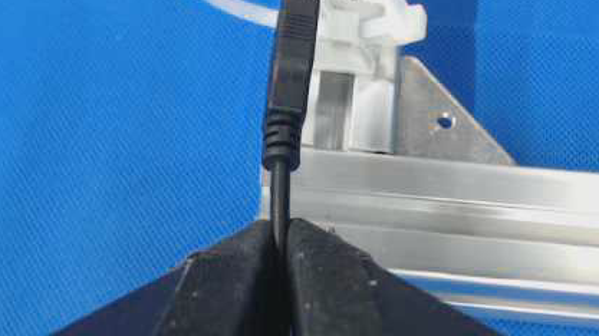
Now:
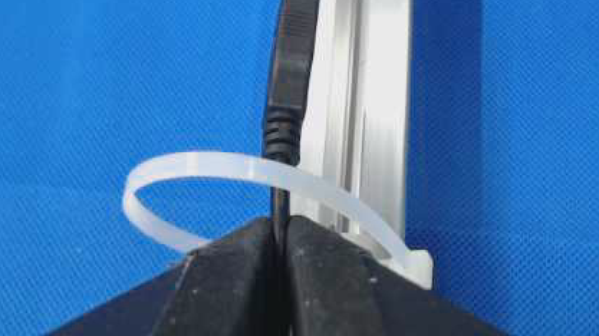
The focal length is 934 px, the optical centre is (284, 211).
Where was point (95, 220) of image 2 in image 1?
[132, 14]
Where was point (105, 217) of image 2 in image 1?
[141, 12]
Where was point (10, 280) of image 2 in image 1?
[57, 63]
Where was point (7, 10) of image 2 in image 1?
out of view
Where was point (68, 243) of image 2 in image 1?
[107, 33]
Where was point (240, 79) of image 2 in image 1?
out of view
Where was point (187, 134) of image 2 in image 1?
out of view
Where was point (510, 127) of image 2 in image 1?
out of view
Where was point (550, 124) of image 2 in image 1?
out of view
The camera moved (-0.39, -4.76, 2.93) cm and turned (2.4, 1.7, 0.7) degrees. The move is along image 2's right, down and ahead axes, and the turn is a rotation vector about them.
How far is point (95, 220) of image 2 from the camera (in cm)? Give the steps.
Match in image 1: (132, 14)
Lens distortion: small
Without the rotation = (132, 14) rotated by (-2.4, -1.7, -0.7) degrees = (103, 56)
Disparity in y = 56 - 220 = -164 px
Pixels from centre = 56 - 211 = -155 px
Depth = (focal length * move down - pixels from centre * move ahead) / disparity = (934 * (-4.76) - (-155) * 2.93) / (-164) = (-4445.84 - (-454.15)) / (-164) = -3991.69 / (-164) = 24.3 cm
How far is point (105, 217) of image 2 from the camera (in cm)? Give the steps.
Match in image 1: (141, 12)
Lens distortion: small
Without the rotation = (141, 12) rotated by (-2.4, -1.7, -0.7) degrees = (112, 54)
Disparity in y = 54 - 217 = -163 px
Pixels from centre = 54 - 211 = -157 px
Depth = (focal length * move down - pixels from centre * move ahead) / disparity = (934 * (-4.76) - (-157) * 2.93) / (-163) = (-4445.84 - (-460.01)) / (-163) = -3985.83 / (-163) = 24.5 cm
